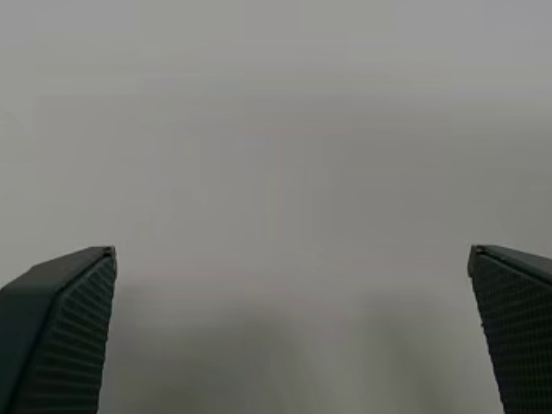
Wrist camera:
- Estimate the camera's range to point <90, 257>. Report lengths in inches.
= 3.5
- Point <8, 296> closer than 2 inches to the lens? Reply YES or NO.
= NO
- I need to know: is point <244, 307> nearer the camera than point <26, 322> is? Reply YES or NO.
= NO
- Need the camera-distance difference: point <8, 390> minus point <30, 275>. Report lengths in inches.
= -0.8
